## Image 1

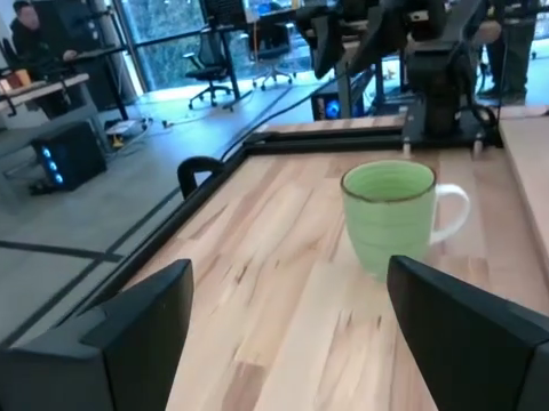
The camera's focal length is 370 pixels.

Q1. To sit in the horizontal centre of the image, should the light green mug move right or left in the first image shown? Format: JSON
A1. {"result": "left"}

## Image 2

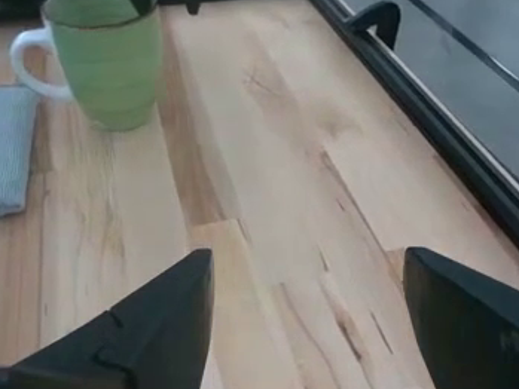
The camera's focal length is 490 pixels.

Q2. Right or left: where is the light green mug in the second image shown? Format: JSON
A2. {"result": "left"}

